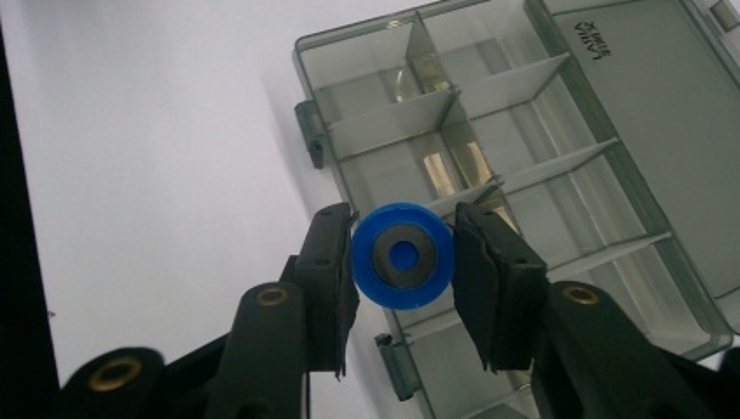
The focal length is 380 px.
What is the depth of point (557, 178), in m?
0.213
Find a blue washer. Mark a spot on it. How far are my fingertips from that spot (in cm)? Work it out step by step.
Where the fingertips would meet: at (399, 238), depth ≈ 11.2 cm
Blue washer: at (402, 213), depth ≈ 9.1 cm
Ahead = object depth - fingertip depth = 9.1 - 11.2 = -2.1 cm
Right of the fingertips ≈ -0.1 cm
Down from the fingertips ≈ -0.7 cm
Total distance = √(ahead² + right² + down²) = √((-2.1)² + (-0.1)² + (-0.7)²) = 2.2 cm
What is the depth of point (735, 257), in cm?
20.0
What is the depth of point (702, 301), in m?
0.159
